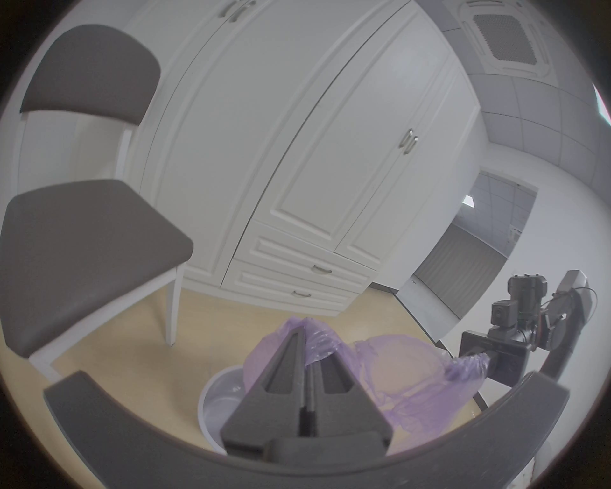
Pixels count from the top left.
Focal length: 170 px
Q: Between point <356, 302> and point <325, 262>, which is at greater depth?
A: Point <356, 302>
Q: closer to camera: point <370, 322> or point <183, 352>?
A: Point <183, 352>
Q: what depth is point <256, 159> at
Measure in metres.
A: 0.466 m
